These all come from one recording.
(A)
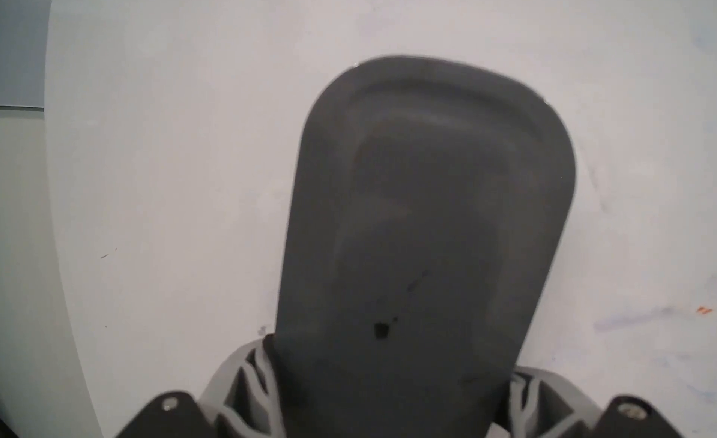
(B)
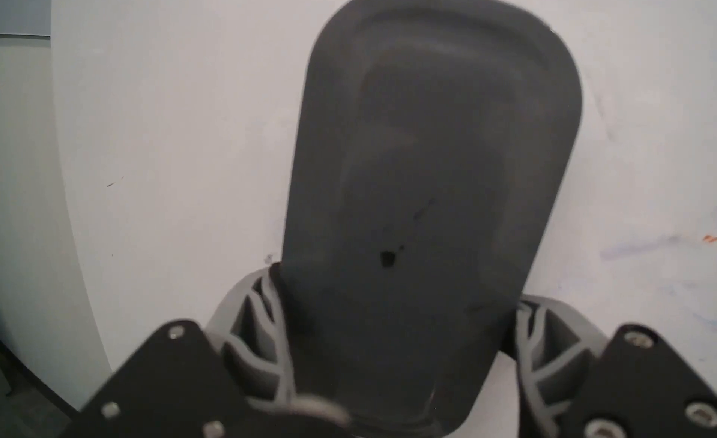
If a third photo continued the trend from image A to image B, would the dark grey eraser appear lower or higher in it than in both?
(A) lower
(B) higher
(B) higher
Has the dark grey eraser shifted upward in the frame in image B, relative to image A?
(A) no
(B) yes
(B) yes
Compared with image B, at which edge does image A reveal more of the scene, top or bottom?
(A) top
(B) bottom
(A) top
